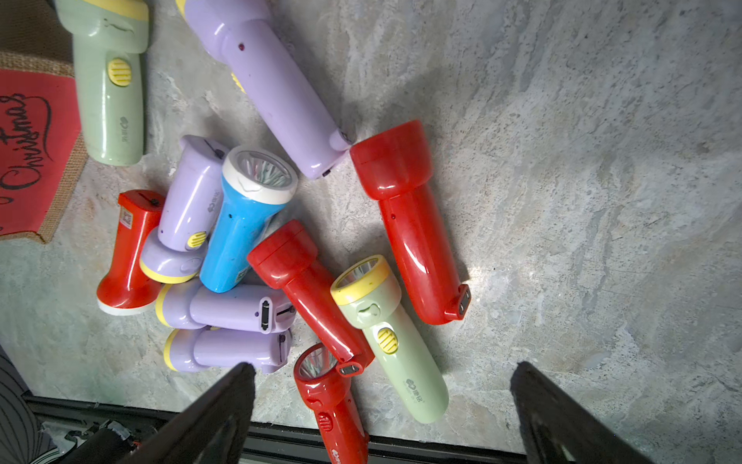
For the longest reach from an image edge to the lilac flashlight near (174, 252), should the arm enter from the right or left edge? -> Right
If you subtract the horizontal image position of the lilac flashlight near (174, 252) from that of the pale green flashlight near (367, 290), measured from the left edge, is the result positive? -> Yes
